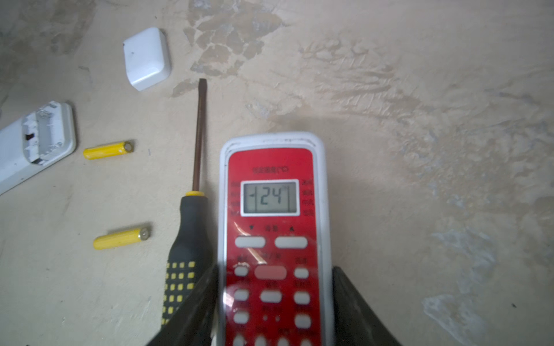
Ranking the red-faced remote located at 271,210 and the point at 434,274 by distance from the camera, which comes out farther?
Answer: The point at 434,274.
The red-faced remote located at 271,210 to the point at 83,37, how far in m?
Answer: 0.302 metres.
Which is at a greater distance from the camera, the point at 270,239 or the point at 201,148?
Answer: The point at 201,148.
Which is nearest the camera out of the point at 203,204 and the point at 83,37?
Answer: The point at 203,204.
